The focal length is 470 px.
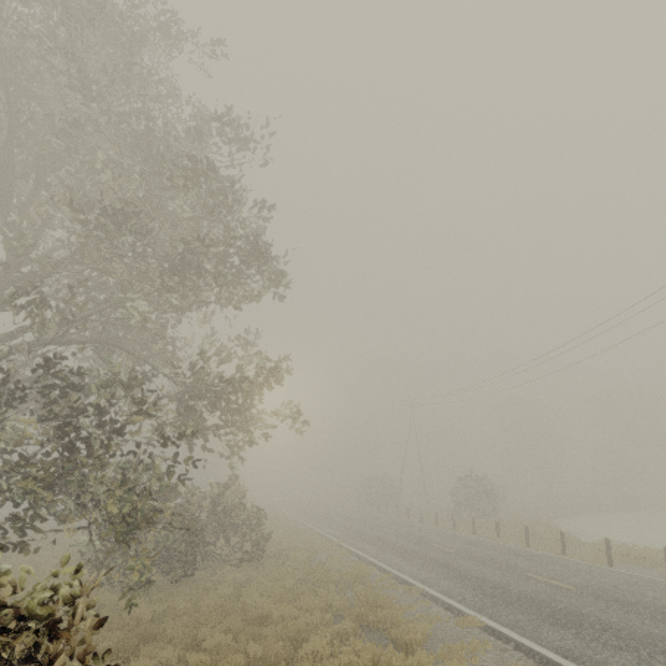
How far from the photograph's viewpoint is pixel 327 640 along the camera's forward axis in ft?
31.6

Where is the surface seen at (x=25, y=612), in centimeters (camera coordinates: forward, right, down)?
(377, -245, 225)

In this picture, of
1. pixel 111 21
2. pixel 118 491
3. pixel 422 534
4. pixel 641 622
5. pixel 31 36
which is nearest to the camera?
pixel 118 491

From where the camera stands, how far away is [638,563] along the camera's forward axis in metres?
16.3

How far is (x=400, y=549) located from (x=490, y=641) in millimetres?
11655

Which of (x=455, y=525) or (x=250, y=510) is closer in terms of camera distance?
(x=250, y=510)

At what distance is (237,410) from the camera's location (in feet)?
45.4

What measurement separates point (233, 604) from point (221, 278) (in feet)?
27.8

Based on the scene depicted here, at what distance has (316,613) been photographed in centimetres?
1029

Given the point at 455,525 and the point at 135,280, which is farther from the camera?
the point at 455,525

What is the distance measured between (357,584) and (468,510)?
2389cm

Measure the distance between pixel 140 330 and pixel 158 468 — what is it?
22.2 feet

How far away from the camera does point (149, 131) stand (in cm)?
1351

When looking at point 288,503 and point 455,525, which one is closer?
point 455,525

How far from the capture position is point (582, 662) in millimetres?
7751

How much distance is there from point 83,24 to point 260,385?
9226mm

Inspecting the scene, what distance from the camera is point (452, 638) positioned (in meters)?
9.73

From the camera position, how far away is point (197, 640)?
991cm

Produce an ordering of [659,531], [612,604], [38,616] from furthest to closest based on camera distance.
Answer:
[659,531], [612,604], [38,616]

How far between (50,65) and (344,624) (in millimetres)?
15411

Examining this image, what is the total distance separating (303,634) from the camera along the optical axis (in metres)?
9.58

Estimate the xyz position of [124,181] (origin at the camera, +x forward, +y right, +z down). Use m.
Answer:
(13.17, -5.40, -3.88)
